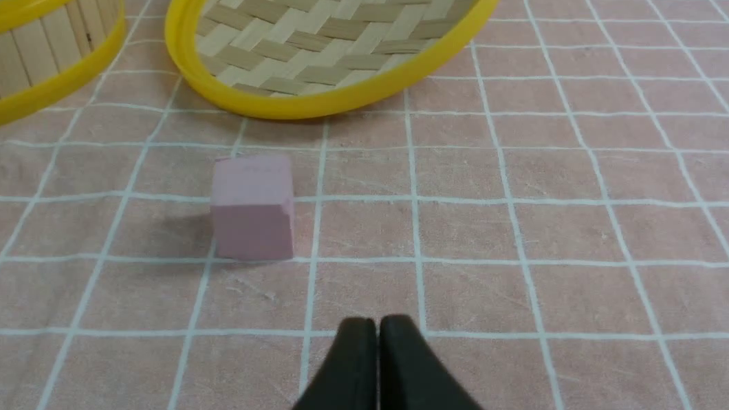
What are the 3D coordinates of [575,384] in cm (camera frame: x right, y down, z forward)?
(8.1, 6.9, 24.3)

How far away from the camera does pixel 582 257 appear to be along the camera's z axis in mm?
291

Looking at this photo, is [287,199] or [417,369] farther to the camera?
[287,199]

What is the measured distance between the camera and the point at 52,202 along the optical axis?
12.33 inches

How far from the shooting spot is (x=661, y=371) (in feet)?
0.81

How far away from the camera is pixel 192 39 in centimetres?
41.9

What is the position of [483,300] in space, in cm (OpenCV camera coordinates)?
(5.1, 4.1, 27.2)

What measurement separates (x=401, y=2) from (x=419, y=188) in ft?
0.50

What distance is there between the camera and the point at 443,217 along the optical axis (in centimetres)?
30.9

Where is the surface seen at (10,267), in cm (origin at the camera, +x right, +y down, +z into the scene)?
(-16.1, 2.9, 28.1)

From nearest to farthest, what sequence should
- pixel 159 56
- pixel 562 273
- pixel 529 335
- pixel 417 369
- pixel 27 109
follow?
pixel 417 369 → pixel 529 335 → pixel 562 273 → pixel 27 109 → pixel 159 56

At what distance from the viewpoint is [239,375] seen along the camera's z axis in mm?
243

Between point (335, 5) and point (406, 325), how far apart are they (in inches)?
14.26

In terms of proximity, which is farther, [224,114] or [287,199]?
[224,114]

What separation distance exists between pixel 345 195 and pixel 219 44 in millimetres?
168

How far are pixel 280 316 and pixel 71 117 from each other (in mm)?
196

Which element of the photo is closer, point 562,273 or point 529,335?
point 529,335

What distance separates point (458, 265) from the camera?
28.6cm

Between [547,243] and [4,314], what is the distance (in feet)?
0.80

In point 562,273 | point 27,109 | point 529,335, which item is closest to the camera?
point 529,335

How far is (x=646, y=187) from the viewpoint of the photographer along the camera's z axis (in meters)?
0.33

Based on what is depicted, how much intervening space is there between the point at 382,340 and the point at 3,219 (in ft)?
0.88

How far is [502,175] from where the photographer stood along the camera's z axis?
13.11 inches
